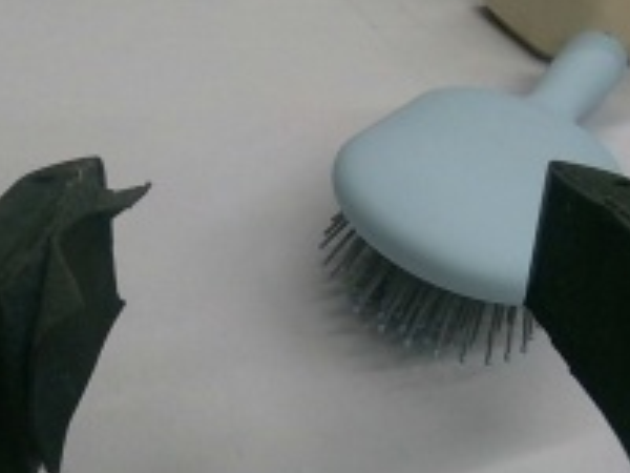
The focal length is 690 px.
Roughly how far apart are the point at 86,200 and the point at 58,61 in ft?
0.60

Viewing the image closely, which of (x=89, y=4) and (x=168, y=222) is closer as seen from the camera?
(x=168, y=222)

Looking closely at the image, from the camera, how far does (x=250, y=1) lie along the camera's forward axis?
1.101 ft

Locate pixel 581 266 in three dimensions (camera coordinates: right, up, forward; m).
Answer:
(0.038, -0.004, 0.100)

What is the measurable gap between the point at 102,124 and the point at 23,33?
6.9 centimetres

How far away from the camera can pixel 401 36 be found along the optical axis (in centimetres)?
34.2

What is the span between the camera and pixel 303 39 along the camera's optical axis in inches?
12.47

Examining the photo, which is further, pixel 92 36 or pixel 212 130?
pixel 92 36

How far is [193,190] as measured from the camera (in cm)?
21.8

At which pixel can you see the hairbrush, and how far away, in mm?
[458, 197], 176 mm

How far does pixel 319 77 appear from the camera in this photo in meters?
0.29

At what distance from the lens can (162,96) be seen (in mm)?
255

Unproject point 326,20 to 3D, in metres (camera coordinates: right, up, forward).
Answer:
(0.005, 0.105, 0.337)

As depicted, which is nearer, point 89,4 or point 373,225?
point 373,225

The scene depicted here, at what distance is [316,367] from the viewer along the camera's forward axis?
17.7cm

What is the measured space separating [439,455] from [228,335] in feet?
0.20

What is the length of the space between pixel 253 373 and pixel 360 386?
0.092 feet

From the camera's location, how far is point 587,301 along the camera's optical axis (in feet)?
0.32
